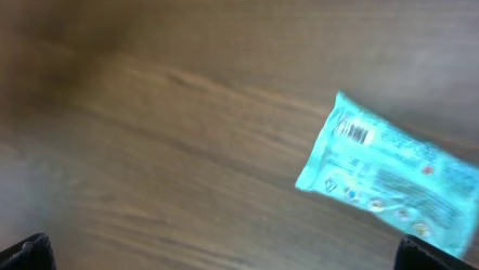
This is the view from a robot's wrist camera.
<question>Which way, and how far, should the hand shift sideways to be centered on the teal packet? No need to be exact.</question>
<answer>right by 0.12 m</answer>
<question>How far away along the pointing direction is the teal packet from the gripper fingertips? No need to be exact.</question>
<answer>about 0.16 m</answer>
